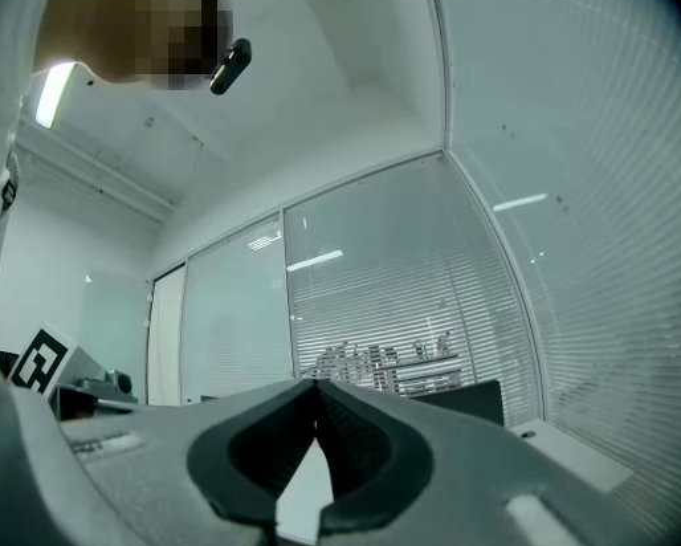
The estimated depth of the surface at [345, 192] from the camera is 1.26 m.
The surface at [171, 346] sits 1.41 m from the camera.
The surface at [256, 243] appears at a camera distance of 1.38 m.
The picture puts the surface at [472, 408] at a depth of 0.68 m.
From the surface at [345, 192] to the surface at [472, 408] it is 1.35 m.
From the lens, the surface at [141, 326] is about 1.59 m away.
